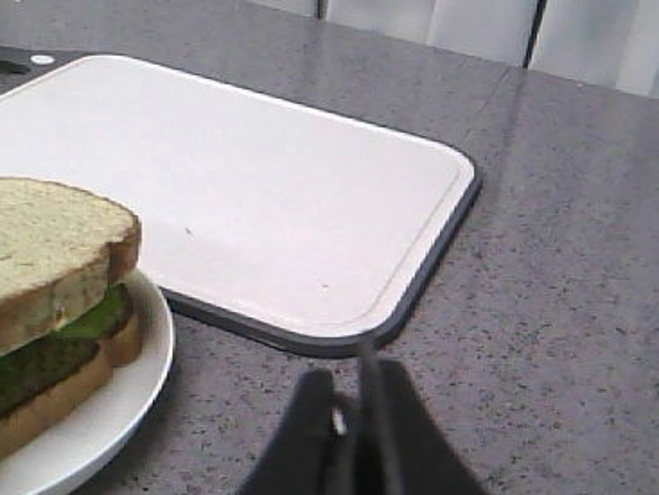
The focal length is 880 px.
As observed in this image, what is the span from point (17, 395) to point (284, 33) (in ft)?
1.673

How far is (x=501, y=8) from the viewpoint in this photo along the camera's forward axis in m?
0.758

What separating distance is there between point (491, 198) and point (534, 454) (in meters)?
0.222

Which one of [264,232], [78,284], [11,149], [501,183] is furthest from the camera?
[501,183]

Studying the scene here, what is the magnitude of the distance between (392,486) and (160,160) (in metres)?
0.470

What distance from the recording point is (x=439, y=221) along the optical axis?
1.682 ft

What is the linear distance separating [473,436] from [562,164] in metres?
0.296

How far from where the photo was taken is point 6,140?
0.534 m

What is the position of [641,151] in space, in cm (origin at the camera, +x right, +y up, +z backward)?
(23.1, 7.1, -65.1)

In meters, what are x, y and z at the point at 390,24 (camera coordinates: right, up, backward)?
(0.057, 0.208, -0.810)

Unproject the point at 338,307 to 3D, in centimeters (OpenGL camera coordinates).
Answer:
(0.4, -2.9, -42.8)

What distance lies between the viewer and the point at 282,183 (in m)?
0.529

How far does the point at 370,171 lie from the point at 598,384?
206 millimetres

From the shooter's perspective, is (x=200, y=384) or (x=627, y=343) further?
(x=627, y=343)

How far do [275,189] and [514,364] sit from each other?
18.1 centimetres

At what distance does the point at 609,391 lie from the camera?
1.348ft

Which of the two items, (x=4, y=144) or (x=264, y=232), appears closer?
(x=264, y=232)

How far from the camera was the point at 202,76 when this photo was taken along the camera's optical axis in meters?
0.666

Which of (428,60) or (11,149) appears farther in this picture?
(428,60)

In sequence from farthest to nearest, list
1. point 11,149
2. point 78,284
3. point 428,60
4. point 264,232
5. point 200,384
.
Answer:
point 428,60 > point 11,149 > point 264,232 > point 200,384 > point 78,284

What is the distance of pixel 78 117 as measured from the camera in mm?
571

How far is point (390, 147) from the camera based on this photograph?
0.587m

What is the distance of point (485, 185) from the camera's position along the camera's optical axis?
572 mm
